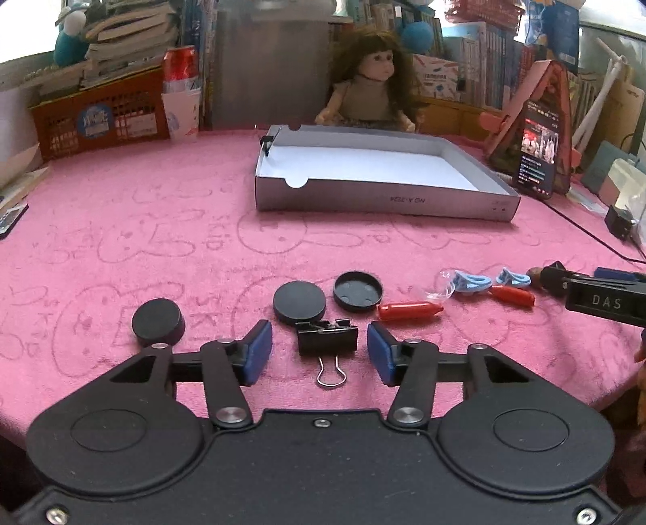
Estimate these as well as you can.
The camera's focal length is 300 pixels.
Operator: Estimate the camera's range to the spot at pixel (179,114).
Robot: ~0.459 metres
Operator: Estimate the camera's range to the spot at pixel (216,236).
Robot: ~0.251 metres
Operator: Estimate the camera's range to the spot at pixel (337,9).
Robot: ~0.493 metres
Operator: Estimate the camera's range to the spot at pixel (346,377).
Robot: ~0.154 metres
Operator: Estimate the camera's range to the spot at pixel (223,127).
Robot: ~0.547 metres
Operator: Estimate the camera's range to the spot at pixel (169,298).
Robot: ~0.189 metres
